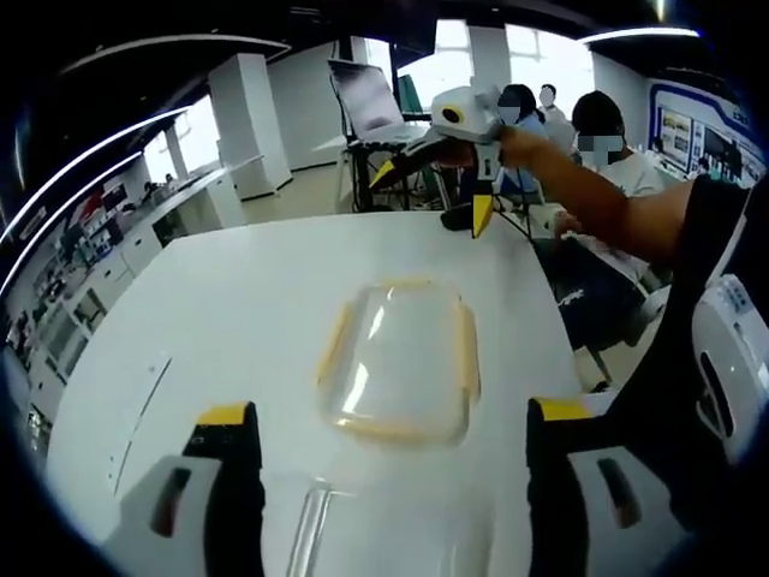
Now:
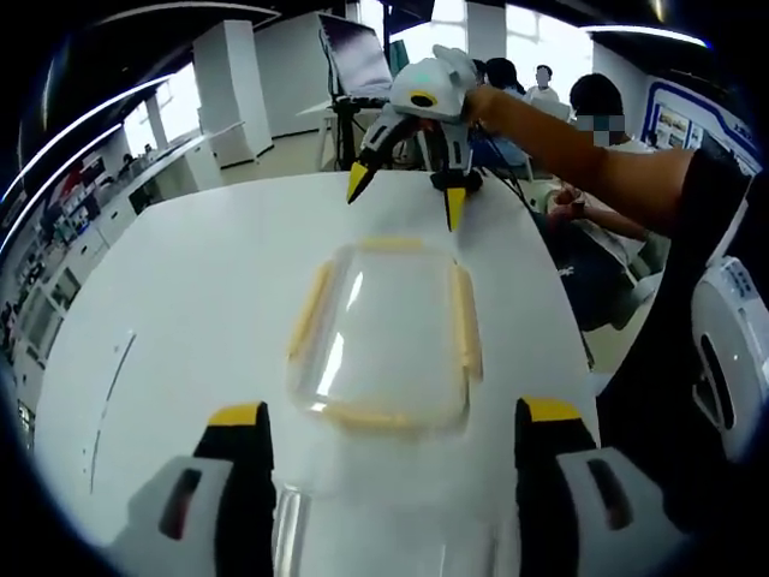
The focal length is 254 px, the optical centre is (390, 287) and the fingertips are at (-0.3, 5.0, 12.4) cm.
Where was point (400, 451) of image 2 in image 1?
[409, 458]
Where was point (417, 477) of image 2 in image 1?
[422, 480]
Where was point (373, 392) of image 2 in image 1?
[389, 409]
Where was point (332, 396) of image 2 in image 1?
[355, 412]
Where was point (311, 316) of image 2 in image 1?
[336, 347]
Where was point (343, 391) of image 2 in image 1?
[364, 409]
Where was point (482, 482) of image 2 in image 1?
[477, 485]
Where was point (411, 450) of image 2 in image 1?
[417, 457]
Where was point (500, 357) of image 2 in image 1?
[498, 380]
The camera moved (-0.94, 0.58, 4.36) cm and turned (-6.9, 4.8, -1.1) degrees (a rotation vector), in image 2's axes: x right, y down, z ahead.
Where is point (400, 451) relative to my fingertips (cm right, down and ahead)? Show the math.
Same point in image 1: (409, 458)
Lens distortion: too large to triangulate
Depth ≈ 15.5 cm
Right of the camera ≈ 0.7 cm
Down from the camera ≈ 11.8 cm
From the fingertips = (right, down, depth) - fingertips = (0.7, 11.8, 15.5) - (-0.3, 5.0, 12.4) = (1.0, 6.8, 3.1) cm
Between the fingers? no
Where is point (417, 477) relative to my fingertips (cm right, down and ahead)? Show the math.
Same point in image 1: (422, 480)
Lens distortion: too large to triangulate
Depth ≈ 14.0 cm
Right of the camera ≈ 1.9 cm
Down from the camera ≈ 13.3 cm
From the fingertips = (right, down, depth) - fingertips = (1.9, 13.3, 14.0) - (-0.3, 5.0, 12.4) = (2.2, 8.3, 1.6) cm
Between the fingers? no
